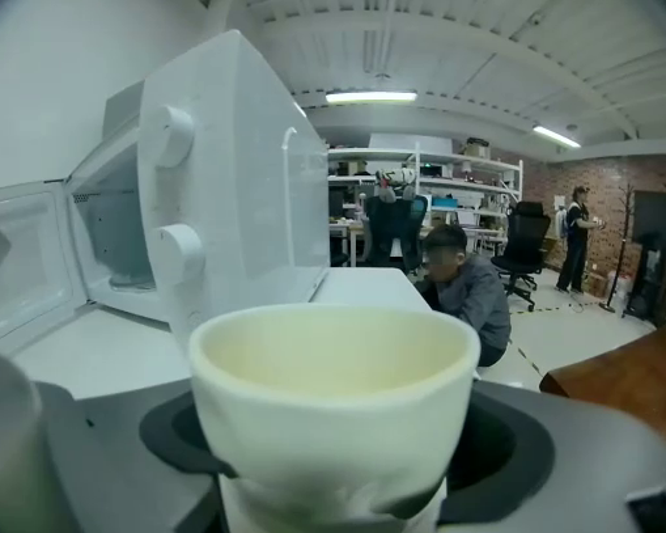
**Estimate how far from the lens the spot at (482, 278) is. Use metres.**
About 0.779 metres

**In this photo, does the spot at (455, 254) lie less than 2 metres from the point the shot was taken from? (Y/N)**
Y

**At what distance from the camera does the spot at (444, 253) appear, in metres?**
About 0.876 metres

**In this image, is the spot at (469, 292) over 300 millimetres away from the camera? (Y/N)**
Y

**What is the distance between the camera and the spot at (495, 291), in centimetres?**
About 75.7 centimetres

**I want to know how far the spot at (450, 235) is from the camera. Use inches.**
About 34.0 inches

